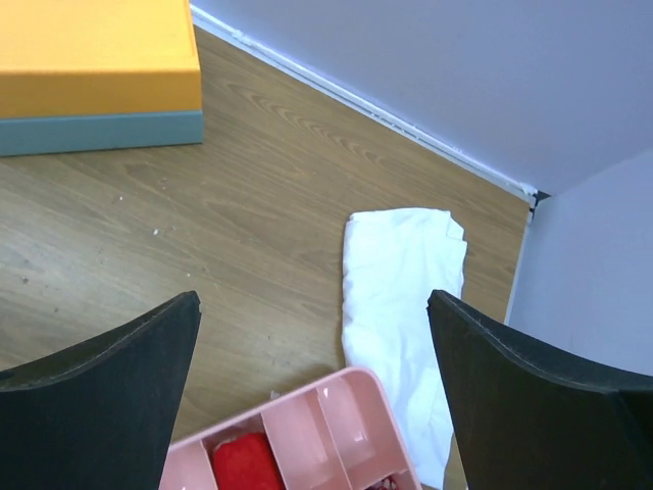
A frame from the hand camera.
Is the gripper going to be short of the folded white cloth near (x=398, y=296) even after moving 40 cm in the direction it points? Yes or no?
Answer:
no
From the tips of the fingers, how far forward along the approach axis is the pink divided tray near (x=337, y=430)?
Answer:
5.6 cm
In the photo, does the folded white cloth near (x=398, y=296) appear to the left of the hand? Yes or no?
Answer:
no
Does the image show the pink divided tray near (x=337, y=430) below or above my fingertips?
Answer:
below
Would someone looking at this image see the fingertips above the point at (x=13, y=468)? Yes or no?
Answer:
yes
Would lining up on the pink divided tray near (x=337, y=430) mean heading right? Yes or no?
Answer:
yes
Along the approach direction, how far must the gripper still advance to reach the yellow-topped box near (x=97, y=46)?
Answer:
29.9 cm
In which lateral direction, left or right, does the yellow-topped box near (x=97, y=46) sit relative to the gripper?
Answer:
left
